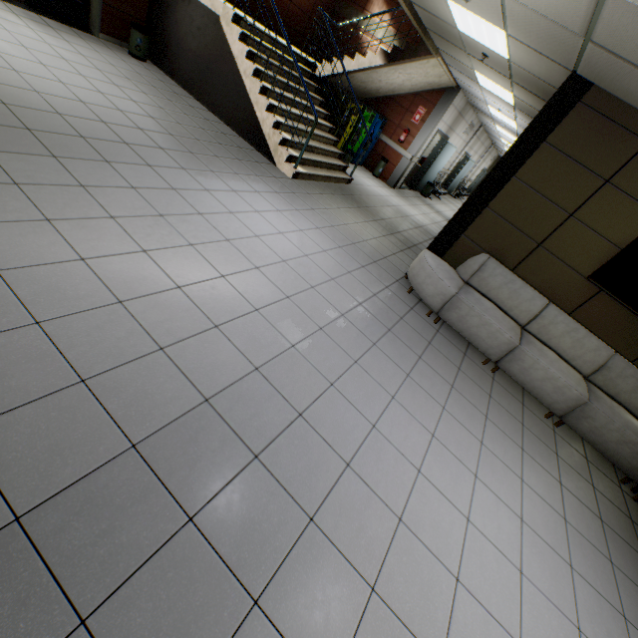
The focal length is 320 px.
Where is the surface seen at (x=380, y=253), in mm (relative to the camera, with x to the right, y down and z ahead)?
(1133, -1207, 5895)

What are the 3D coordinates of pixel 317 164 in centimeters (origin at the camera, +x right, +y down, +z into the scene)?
(-3, -352, 730)

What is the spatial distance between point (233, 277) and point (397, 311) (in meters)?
2.39

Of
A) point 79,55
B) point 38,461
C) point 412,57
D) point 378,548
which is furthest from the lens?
point 412,57

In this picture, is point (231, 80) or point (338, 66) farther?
point (338, 66)

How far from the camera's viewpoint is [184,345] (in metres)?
2.37

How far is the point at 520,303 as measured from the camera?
4.74 metres

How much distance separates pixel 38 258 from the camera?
89.7 inches

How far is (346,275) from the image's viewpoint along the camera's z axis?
14.9 feet

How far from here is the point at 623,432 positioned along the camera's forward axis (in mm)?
4020

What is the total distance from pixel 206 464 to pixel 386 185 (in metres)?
11.1

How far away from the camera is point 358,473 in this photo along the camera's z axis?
2.34m

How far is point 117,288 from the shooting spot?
2.43 meters

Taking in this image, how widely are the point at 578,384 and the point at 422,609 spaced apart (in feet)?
12.5

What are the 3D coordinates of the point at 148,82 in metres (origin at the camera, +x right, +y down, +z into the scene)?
(-3.34, -4.63, 6.24)

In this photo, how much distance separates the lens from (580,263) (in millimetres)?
4441

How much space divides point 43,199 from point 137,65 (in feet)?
19.7

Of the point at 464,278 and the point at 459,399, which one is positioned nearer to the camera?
the point at 459,399

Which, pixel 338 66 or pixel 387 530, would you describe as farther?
pixel 338 66

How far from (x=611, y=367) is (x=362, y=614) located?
15.7 ft

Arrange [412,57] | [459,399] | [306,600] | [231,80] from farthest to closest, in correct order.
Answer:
1. [412,57]
2. [231,80]
3. [459,399]
4. [306,600]

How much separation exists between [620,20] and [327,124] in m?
6.42

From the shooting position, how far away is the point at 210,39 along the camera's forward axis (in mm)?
6504
